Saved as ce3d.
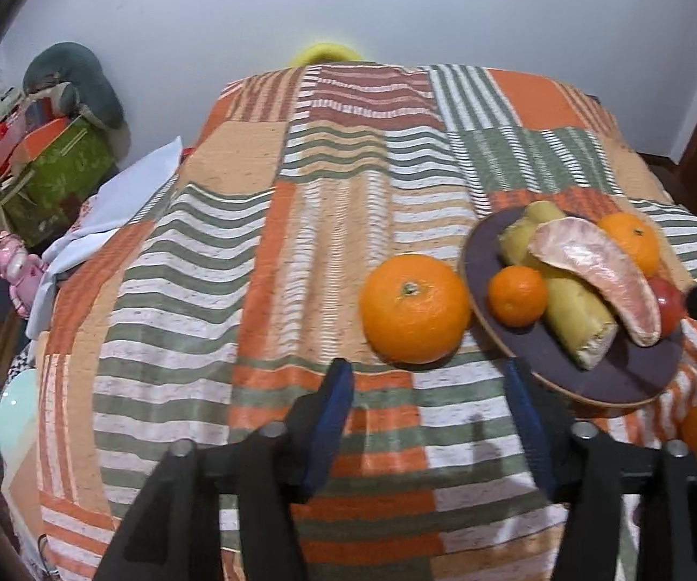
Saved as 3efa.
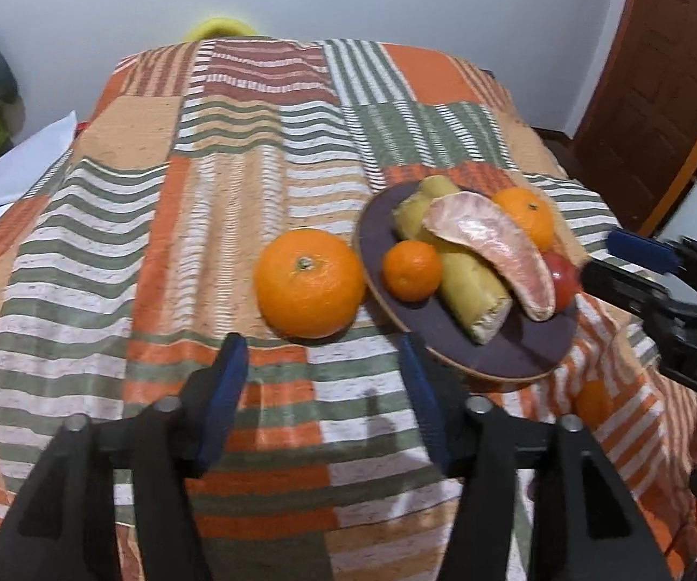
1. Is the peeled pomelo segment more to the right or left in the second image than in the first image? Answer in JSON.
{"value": "left"}
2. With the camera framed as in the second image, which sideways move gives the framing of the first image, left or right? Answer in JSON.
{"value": "left"}
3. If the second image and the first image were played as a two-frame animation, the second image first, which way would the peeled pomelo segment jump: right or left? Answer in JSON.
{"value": "right"}
